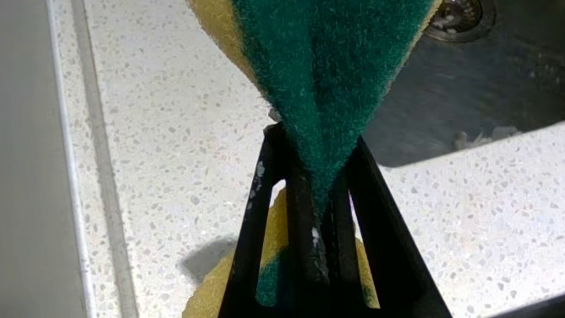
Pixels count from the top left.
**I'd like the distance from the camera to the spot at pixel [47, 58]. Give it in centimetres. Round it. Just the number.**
28

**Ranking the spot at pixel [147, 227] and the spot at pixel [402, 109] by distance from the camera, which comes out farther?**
spot at pixel [402, 109]

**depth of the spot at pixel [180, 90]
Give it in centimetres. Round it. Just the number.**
33

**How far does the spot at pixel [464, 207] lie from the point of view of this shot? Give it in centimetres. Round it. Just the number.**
31

